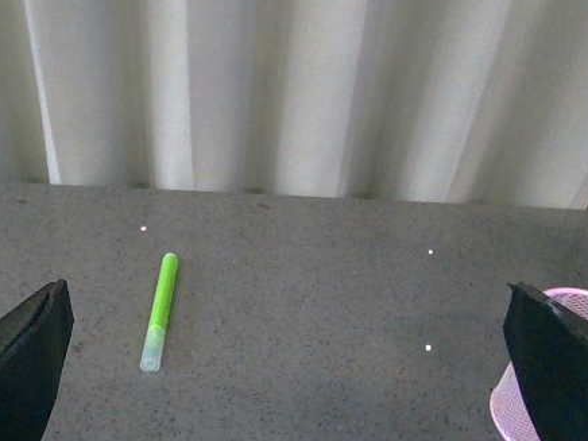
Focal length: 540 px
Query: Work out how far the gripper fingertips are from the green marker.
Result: 35.9 cm
